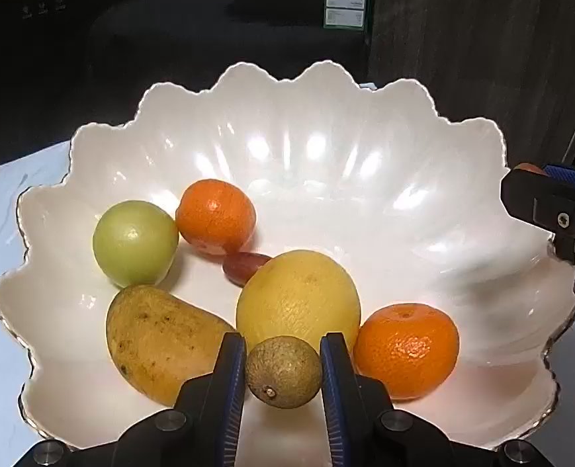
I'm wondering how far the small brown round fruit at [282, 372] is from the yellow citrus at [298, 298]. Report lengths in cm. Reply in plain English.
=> Looks like 5.3cm.
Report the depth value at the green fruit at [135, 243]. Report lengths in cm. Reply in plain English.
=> 19.1cm, roughly.
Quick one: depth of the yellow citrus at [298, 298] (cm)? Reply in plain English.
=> About 15.3cm from the camera.
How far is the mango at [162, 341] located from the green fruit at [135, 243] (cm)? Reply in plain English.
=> Roughly 5.6cm.
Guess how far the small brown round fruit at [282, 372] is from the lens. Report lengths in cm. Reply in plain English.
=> It's 10.1cm away.
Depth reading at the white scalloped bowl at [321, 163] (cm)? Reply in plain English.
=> Depth: 27.9cm.
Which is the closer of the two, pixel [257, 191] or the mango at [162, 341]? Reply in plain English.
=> The mango at [162, 341] is closer to the camera.
